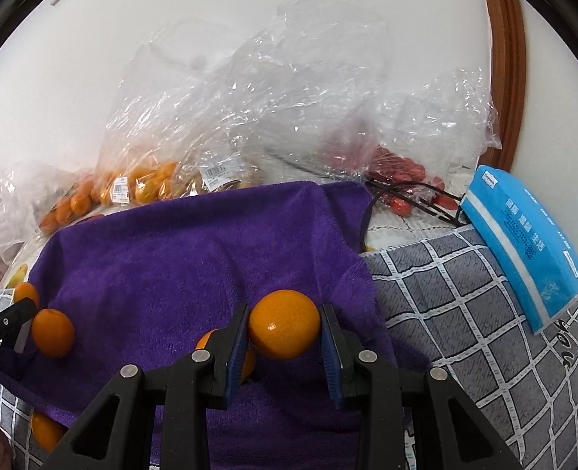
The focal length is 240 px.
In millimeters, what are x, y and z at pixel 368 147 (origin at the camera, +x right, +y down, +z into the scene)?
(81, -90, 227)

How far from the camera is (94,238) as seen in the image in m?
0.209

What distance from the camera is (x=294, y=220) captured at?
20.7 centimetres

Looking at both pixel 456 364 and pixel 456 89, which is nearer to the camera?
pixel 456 364

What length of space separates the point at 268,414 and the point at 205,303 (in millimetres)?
90

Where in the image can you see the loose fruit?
(248, 366)

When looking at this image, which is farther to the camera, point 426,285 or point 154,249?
point 154,249

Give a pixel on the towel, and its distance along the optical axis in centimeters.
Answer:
(186, 265), 19.2 centimeters

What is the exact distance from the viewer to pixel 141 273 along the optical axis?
0.187m

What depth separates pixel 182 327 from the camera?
0.146 metres

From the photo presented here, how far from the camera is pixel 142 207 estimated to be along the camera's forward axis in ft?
0.702

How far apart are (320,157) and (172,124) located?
20.1 centimetres

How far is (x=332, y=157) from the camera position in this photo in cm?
23.4

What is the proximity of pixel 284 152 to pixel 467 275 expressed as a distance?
0.672ft

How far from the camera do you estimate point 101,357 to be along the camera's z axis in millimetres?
122

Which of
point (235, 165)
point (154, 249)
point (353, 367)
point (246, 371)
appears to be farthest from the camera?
point (235, 165)

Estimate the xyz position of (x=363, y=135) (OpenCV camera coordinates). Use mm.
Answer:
(73, -97, 214)

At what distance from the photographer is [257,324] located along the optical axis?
9.8 cm

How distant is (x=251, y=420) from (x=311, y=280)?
10.3cm
